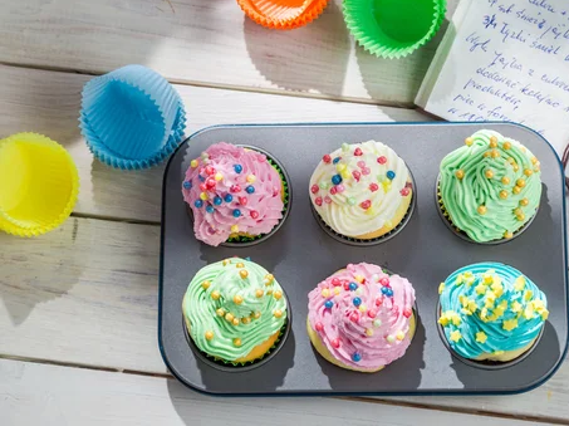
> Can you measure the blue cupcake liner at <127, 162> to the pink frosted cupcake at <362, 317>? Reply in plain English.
My estimate is 0.196 m.
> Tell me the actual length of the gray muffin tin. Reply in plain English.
Maybe 0.261 m.
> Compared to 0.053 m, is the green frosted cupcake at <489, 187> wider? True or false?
true
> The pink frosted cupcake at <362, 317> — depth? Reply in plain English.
0.692 m from the camera.
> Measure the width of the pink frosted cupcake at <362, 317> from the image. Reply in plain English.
I'd estimate 0.069 m.
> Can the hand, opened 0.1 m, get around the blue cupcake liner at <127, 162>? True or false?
true
